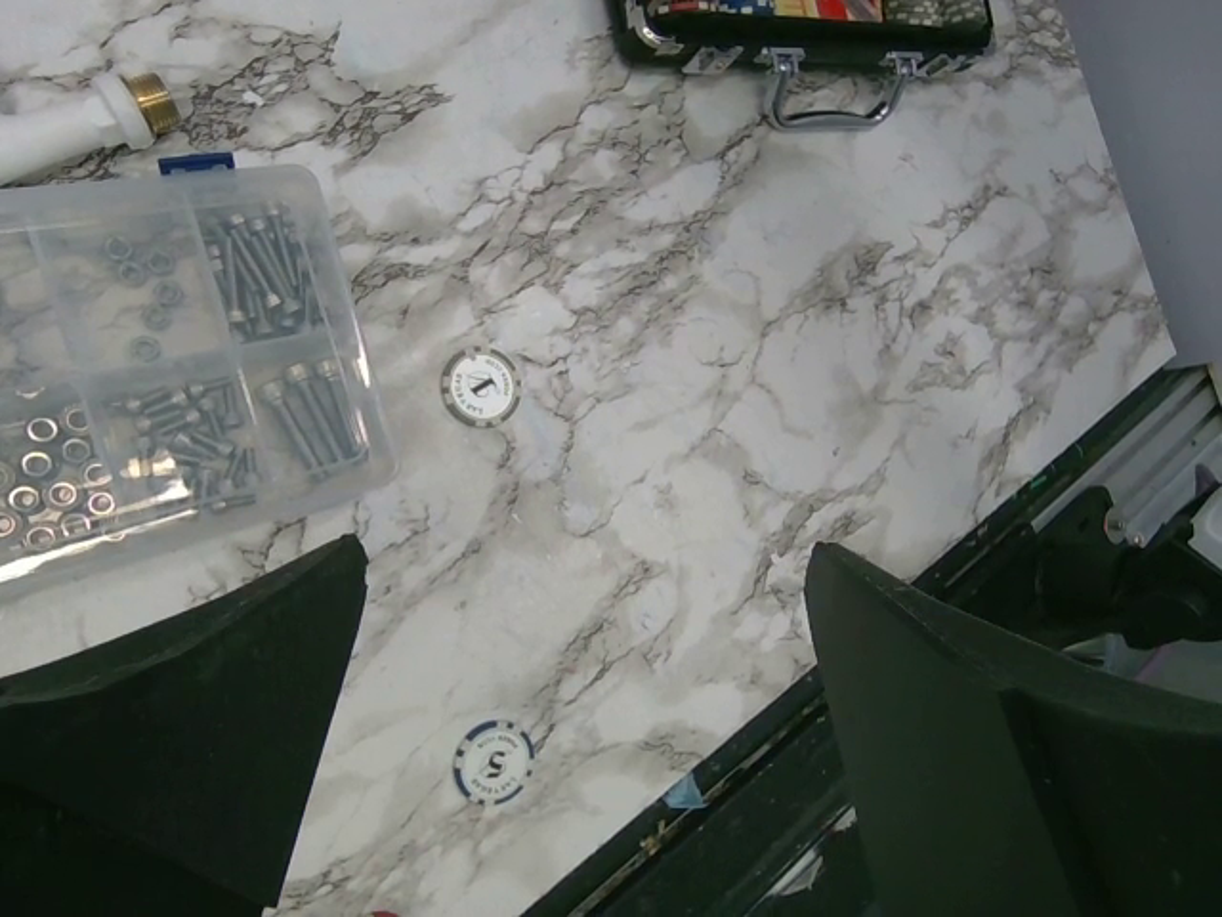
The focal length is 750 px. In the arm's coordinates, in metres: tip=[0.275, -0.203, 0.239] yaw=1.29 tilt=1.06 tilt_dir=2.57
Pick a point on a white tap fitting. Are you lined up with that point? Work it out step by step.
White tap fitting: pixel (121, 109)
Where the gripper would land, going straight down: (381, 557)
Gap right in the image ≈ -0.110 m
Gap up in the image ≈ 0.172 m
Image right, in the arm's axes = (cos(yaw), sin(yaw)) = (cos(1.29), sin(1.29)) = (0.277, 0.961)
Image up, in the arm's axes = (-sin(yaw), cos(yaw)) = (-0.961, 0.277)
Move = gap right * image right + gap up * image up = -0.110 * (0.277, 0.961) + 0.172 * (-0.961, 0.277) = (-0.196, -0.058) m
Target = tip + move = (0.275, -0.203) + (-0.196, -0.058) = (0.079, -0.261) m
Distance to move = sqrt((-0.196)^2 + (-0.058)^2) = 0.204 m
Lined up (within 0.02 m)? 0.204 >= 0.02, so no
